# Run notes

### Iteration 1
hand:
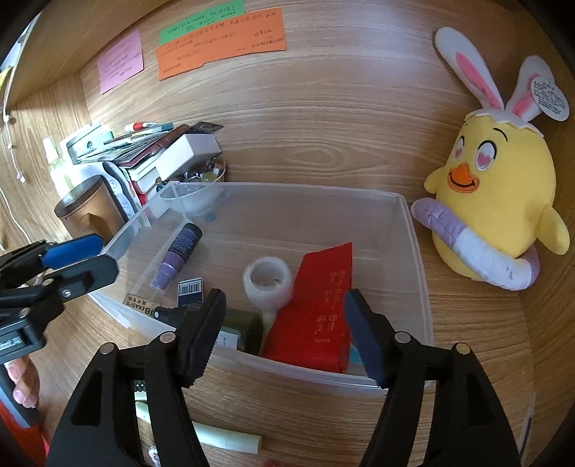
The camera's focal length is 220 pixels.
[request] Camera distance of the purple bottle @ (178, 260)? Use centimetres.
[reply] 21.9

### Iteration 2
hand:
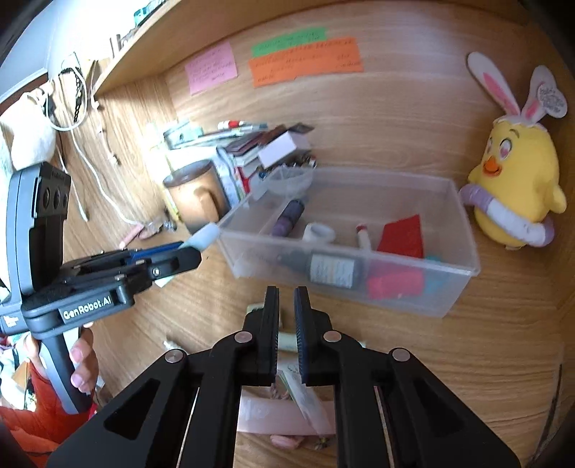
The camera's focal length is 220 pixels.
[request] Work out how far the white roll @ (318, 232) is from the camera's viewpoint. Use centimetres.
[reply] 26.1
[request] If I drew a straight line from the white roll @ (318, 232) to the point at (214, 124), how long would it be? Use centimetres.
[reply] 38.6

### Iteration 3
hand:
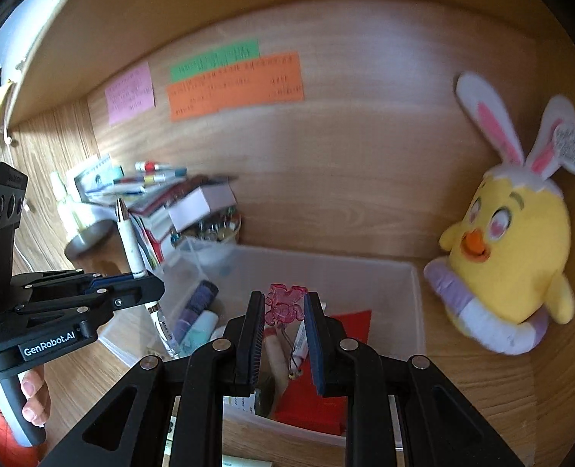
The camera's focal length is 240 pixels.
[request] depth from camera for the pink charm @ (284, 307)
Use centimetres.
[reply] 12.7

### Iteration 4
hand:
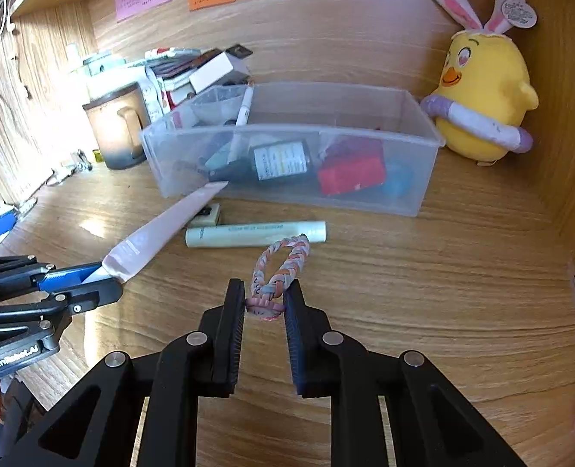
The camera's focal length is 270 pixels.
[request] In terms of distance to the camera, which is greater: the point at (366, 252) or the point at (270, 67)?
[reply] point at (270, 67)

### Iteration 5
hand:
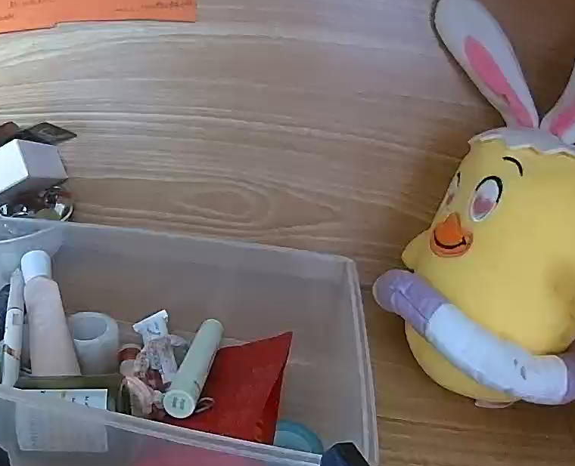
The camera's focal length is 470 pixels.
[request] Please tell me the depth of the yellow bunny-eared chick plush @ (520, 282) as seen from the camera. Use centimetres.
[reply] 23.4
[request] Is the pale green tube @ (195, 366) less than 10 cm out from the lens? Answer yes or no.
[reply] No.
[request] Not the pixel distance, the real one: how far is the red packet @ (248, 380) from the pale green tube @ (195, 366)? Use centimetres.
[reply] 2.9
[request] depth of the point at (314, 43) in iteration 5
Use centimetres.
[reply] 34.0
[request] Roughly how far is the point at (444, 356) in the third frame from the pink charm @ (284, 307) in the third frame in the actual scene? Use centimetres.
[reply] 19.2

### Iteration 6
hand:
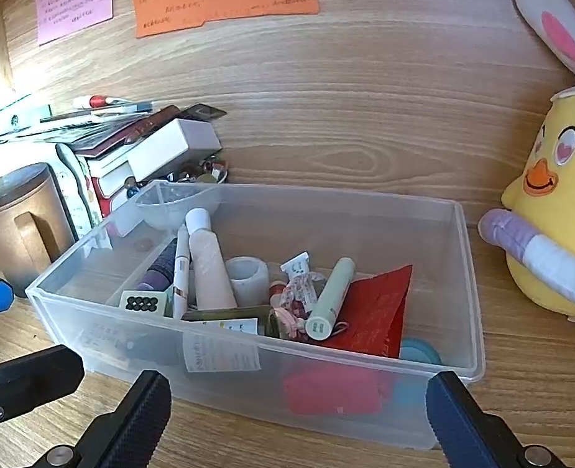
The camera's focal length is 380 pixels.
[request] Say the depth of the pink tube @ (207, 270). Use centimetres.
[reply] 27.0
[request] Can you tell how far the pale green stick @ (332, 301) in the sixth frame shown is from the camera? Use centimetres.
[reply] 23.5
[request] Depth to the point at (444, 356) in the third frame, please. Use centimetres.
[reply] 18.0
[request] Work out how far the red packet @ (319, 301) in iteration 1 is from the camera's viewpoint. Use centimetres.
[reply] 16.0
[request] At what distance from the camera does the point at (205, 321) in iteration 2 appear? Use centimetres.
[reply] 23.2
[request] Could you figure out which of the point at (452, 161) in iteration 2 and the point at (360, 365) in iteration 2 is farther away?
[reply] point at (452, 161) in iteration 2
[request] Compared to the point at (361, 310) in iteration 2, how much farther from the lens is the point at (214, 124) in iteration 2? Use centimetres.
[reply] 25.3
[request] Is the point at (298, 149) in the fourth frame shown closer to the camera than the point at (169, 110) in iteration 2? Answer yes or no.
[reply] Yes.
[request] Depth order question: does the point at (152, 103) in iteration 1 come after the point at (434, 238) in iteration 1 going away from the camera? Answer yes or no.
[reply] Yes.
